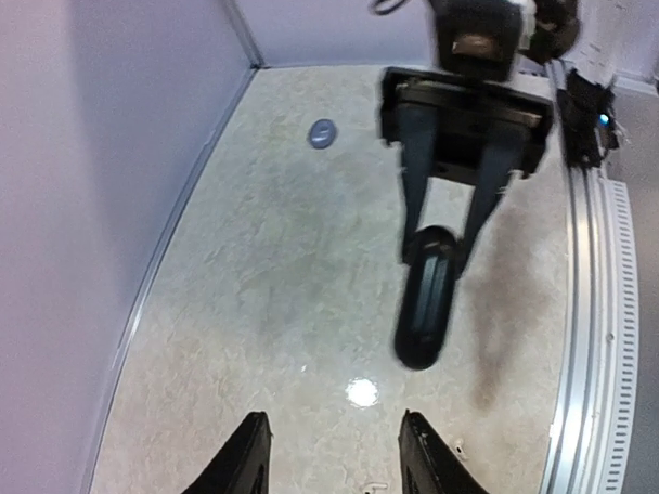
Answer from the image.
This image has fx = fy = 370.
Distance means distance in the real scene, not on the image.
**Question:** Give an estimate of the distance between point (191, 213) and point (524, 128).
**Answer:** 25.7 inches

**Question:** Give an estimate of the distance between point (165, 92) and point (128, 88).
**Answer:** 3.8 inches

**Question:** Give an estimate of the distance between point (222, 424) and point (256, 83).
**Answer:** 29.6 inches

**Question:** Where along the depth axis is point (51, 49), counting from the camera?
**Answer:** 15.5 inches

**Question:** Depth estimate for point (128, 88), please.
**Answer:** 21.9 inches

